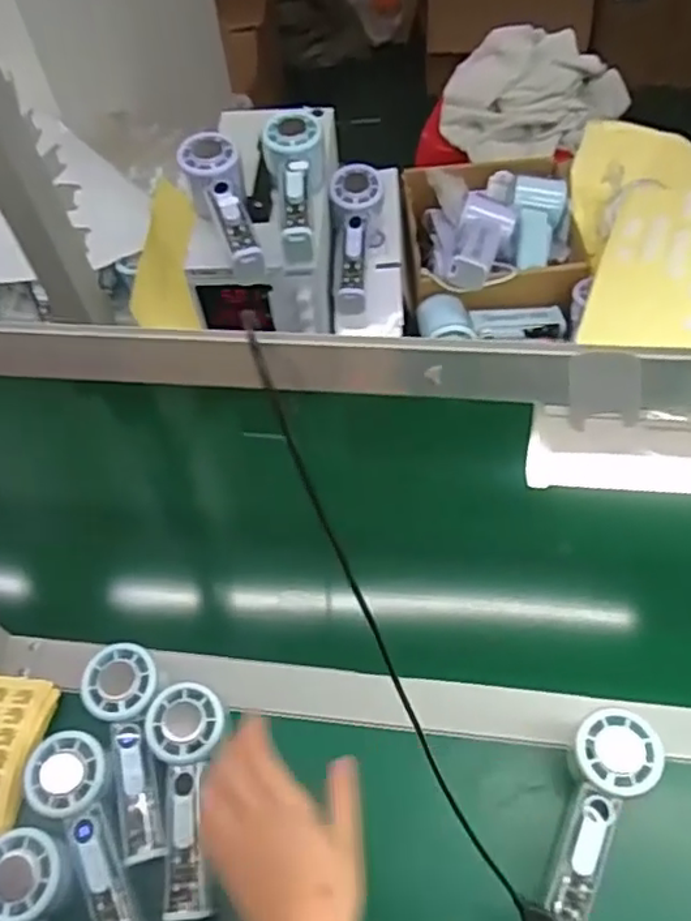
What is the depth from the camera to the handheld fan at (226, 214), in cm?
67.7
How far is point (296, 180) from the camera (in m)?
0.67
